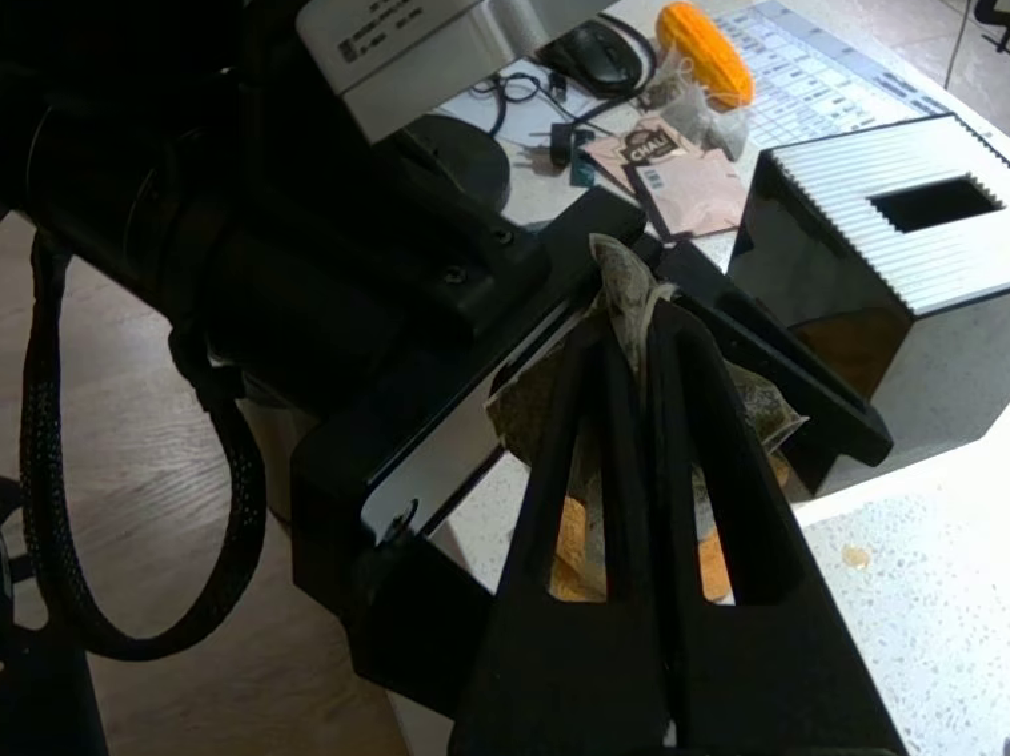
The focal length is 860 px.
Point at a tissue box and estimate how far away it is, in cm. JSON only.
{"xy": [921, 265], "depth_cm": 40.7}
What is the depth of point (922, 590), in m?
0.464
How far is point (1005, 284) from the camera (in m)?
0.402
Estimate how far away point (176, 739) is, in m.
1.174
